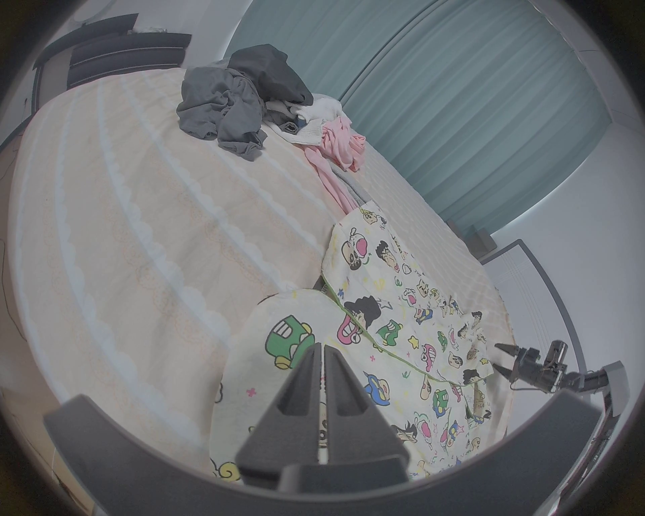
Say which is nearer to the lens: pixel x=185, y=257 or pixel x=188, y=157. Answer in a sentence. Out of pixel x=185, y=257 and pixel x=188, y=157, closest to the camera is pixel x=185, y=257.
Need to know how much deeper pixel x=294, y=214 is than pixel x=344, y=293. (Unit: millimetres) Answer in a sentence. With pixel x=344, y=293 set to zero depth, pixel x=294, y=214 sits at 53 millimeters.
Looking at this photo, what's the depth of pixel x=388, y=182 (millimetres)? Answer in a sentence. In camera coordinates, pixel x=388, y=182 has a depth of 682 millimeters.
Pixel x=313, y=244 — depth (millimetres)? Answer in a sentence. The estimated depth of pixel x=313, y=244 from the camera is 233 millimeters.
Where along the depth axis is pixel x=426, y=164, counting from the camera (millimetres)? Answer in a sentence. From the viewpoint of this photo, pixel x=426, y=164 is 1147 millimeters away.
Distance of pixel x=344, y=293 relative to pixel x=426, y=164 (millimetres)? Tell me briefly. Straight-line distance, pixel x=426, y=164 to pixel x=344, y=293: 1472 millimeters.
